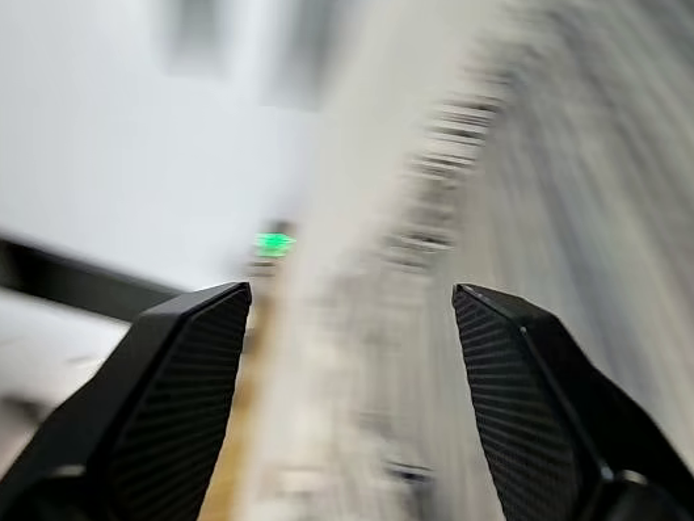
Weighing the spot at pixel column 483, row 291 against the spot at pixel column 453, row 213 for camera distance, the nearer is the spot at pixel column 483, row 291.
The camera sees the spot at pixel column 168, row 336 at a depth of 68 mm.
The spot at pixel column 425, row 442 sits 232 mm from the camera.
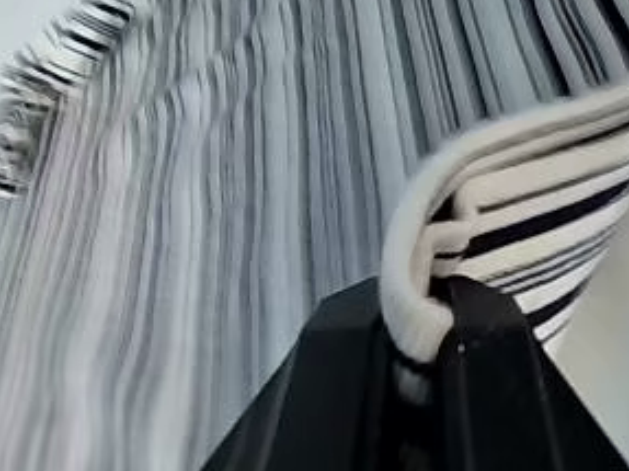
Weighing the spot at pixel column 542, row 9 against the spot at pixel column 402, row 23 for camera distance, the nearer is the spot at pixel column 542, row 9.
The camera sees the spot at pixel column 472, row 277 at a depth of 86 mm.
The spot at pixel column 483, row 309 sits 74 mm from the camera.
